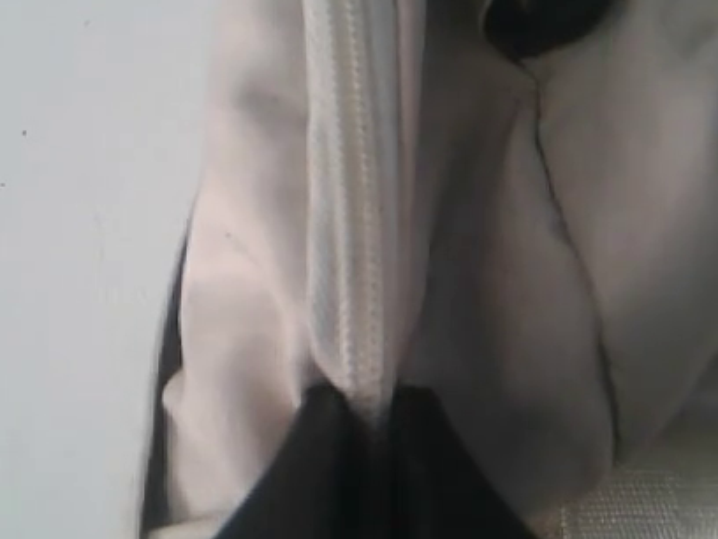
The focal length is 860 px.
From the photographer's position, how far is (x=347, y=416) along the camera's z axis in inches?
4.21

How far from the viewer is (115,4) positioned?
37.4cm

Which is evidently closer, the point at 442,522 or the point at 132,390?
the point at 442,522

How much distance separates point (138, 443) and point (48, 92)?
0.16m

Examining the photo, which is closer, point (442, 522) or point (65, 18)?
point (442, 522)

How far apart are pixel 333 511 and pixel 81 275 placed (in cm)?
27.3

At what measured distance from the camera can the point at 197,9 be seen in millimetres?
358

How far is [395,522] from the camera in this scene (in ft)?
0.28

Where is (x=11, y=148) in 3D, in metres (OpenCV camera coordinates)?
(-0.149, -0.052, 0.370)

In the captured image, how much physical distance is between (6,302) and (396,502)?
0.978ft

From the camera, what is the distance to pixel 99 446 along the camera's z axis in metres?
0.32

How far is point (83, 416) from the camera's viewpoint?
1.056 feet

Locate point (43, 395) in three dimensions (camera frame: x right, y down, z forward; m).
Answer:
(-0.119, 0.047, 0.330)

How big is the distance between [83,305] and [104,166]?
0.06m

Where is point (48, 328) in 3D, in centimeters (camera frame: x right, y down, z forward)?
(-12.0, 2.3, 33.8)

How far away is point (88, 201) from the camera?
34.9 centimetres

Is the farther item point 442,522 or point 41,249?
point 41,249

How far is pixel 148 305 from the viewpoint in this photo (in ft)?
1.07

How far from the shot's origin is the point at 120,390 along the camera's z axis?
320mm

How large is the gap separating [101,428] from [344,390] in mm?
227

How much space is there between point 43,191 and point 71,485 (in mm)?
120
